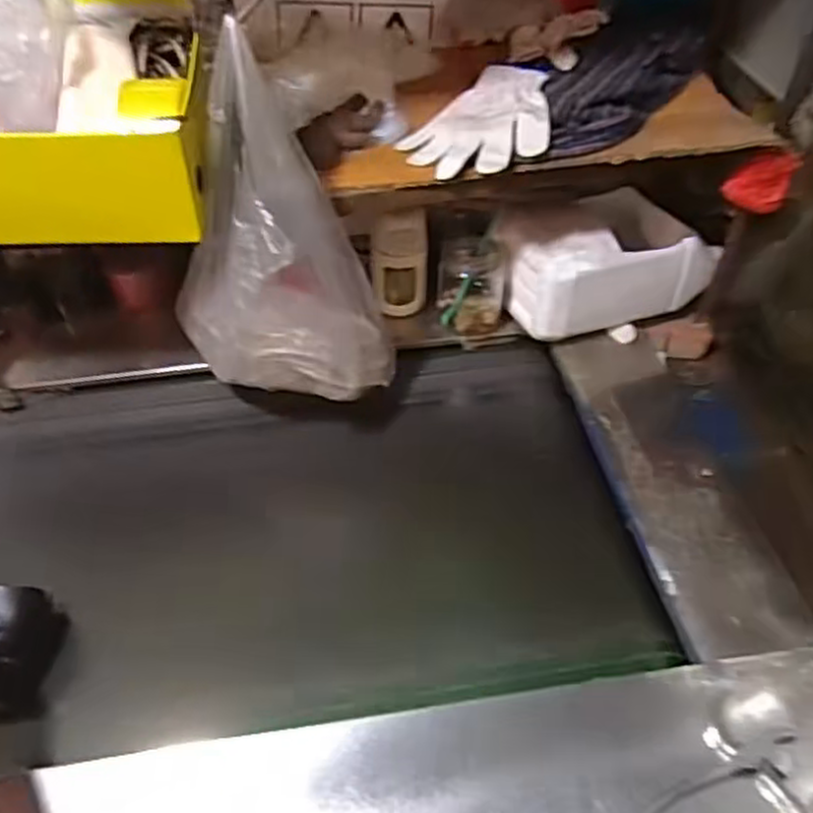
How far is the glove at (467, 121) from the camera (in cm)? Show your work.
Edge pixels: (435, 172), (548, 78)
True span ≈ 16.0 cm
Span in pixels = sqrt((548 - 435)^2 + (172 - 78)^2) = 147 px
Focal length ≈ 730 px
Depth = focal length * true span / span in pixels = 730 * 16.0 / 147 = 79.5 cm
